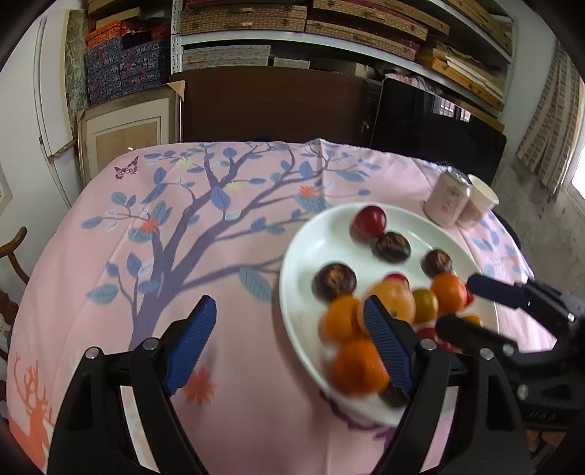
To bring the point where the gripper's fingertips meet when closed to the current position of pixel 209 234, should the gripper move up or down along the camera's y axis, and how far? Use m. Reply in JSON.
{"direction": "up", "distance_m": 0.043}

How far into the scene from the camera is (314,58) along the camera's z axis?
33.27 inches

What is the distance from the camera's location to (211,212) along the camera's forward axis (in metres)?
0.275

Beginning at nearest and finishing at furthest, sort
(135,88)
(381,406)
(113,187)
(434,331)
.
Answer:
(381,406)
(434,331)
(113,187)
(135,88)

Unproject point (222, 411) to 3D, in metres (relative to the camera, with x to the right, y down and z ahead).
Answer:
(-0.051, 0.131, 0.130)

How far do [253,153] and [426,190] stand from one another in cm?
35.3

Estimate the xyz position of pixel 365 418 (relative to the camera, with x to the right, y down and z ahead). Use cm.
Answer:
(6.2, 14.5, 13.3)

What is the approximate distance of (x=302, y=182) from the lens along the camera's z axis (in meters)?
0.343

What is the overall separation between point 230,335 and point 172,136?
3.140ft

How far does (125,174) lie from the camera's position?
33.2 centimetres

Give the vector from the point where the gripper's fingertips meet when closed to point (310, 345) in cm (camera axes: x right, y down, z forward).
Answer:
(1.6, 4.6, 2.9)

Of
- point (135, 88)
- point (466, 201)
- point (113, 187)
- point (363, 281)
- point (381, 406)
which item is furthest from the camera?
point (135, 88)

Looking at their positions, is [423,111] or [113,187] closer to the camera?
[113,187]

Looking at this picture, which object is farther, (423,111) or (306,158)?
(423,111)

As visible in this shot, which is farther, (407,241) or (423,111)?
(423,111)

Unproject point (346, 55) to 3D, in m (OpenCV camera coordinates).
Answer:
(0.283, -0.913, 0.798)

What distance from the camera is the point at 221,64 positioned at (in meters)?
0.736

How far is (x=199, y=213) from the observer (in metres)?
0.269

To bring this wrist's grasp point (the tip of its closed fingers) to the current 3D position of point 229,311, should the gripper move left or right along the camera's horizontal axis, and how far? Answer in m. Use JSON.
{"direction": "left", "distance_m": 0.053}

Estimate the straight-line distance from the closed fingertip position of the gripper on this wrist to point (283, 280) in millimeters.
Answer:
49

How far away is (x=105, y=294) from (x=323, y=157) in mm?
407

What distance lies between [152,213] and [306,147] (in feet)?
1.036

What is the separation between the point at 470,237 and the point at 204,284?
41.9 centimetres

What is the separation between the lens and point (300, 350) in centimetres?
14.1

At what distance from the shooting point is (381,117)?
82.3 centimetres

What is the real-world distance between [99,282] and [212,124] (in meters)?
0.901

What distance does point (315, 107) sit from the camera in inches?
34.12
